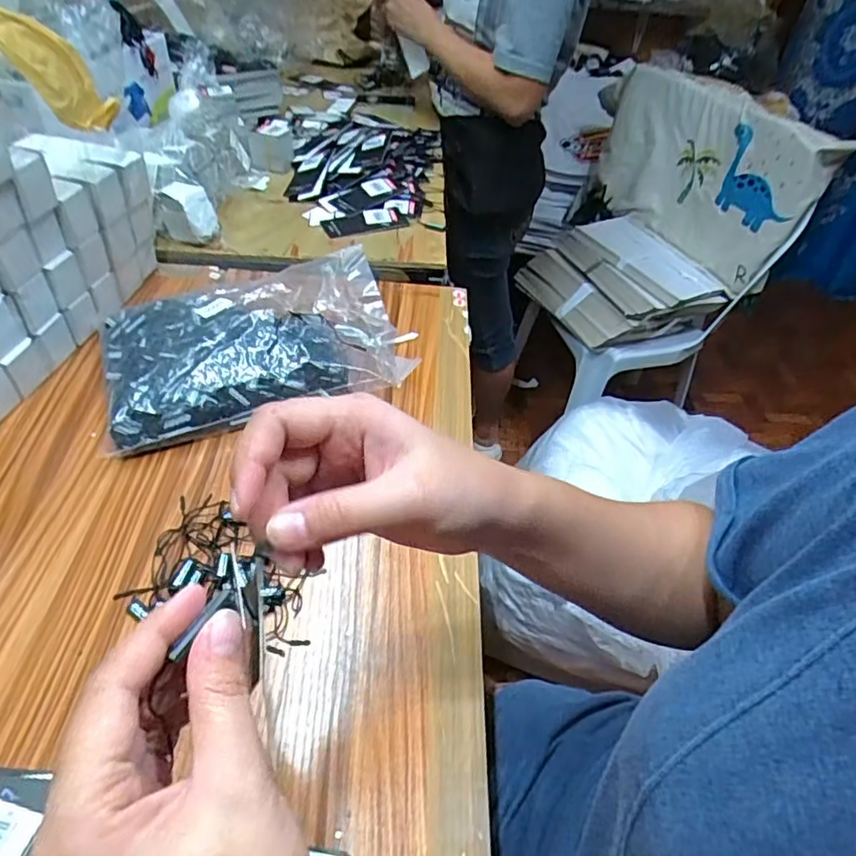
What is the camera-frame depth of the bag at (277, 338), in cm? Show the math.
Edge pixels: (106, 388), (387, 313)
Real span across the view ≈ 27.9 cm
Span in the image = √((387 − 106)² + (388 − 313)²) = 291 px
Focal length ≈ 590 px
Depth = focal length × real span / span in the image = 590 × 27.9 / 291 = 56.6 cm
